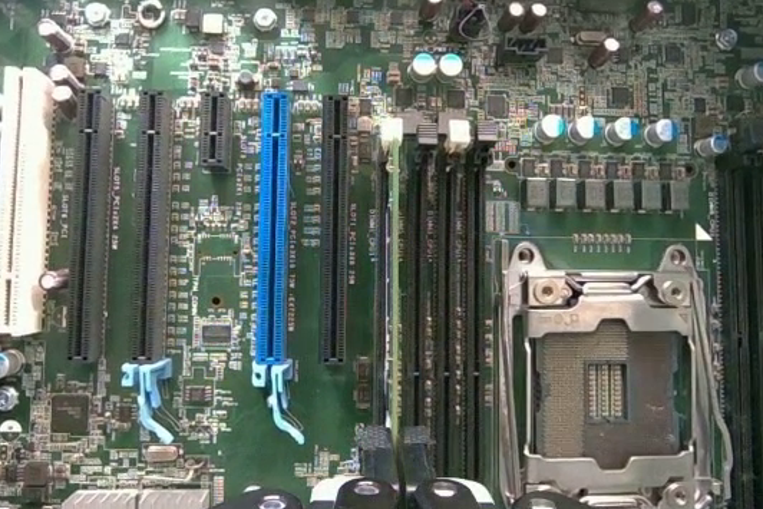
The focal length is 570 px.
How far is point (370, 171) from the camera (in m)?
0.200
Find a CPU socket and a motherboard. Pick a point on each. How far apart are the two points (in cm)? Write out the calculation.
CPU socket: pixel (607, 397), depth ≈ 19.7 cm
Motherboard: pixel (304, 218), depth ≈ 19.8 cm
Offset in the image plane ≈ 12.3 cm
Depth offset = 19.8 - 19.7 = 0.1 cm
Straight-line distance = √(offset in the image plane² + depth offset²) = √(12.3² + 0.1²) = 12.3 cm
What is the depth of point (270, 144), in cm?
19.0
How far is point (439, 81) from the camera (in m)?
0.203
